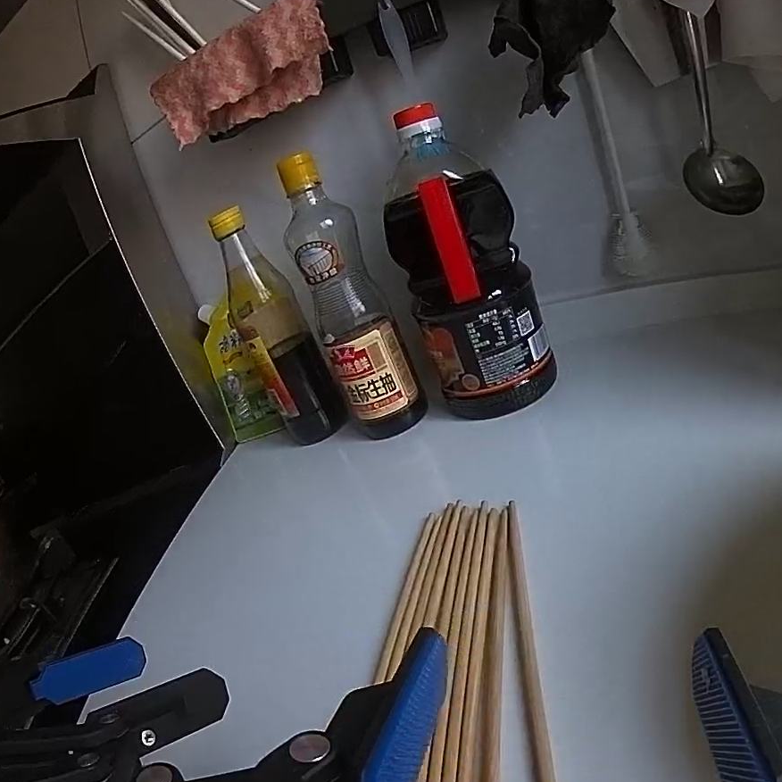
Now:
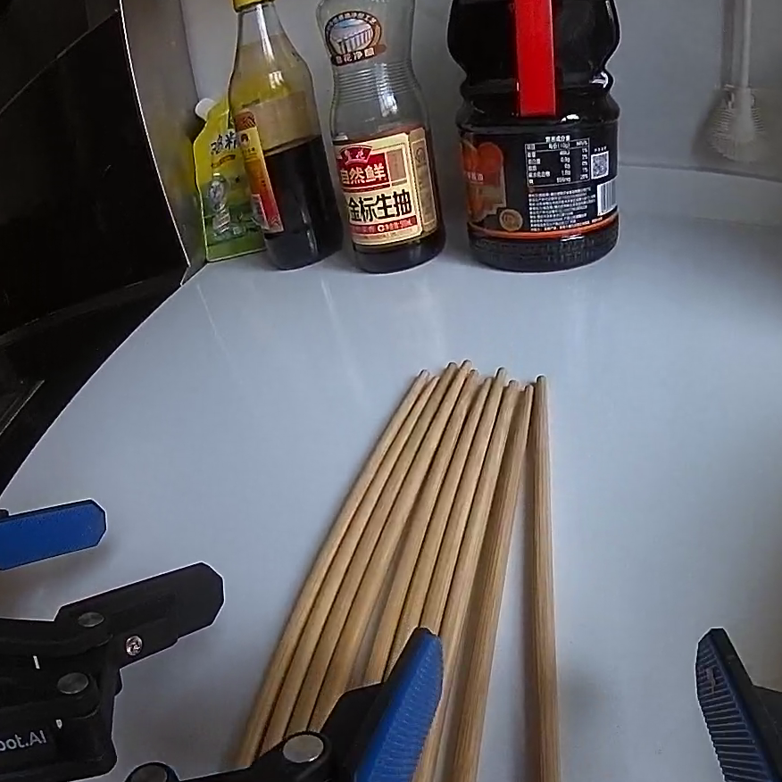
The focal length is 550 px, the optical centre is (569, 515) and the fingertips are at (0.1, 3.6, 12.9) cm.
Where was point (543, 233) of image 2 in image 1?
[497, 386]
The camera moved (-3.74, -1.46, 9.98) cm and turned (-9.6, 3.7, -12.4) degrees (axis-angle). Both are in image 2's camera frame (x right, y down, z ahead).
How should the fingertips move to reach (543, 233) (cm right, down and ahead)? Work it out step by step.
Match in image 1: (497, 386)
Lens distortion: large, but it has little effect on this depth
With the camera's turn undone = (497, 386) rotated by (9.6, -3.7, 12.4) degrees = (497, 265)
Shift in x = 497 - 543 = -46 px
Pixels from centre = 497 - 569 = -72 px
Depth = (focal length × move right - pixels from centre × move ahead) / shift = (550 × (-3.74) - (-72) × 9.98) / (-46) = (-2057 - (-718.56)) / (-46) = -1338.44 / (-46) = 29.1 cm
Right of the camera ≈ -1.5 cm
Down from the camera ≈ -16.5 cm
Offset = (right, down, depth) - fingertips = (-1.5, -16.5, 29.1) - (0.1, 3.6, 12.9) = (-1.6, -20.1, 16.2) cm
Between the fingers? no
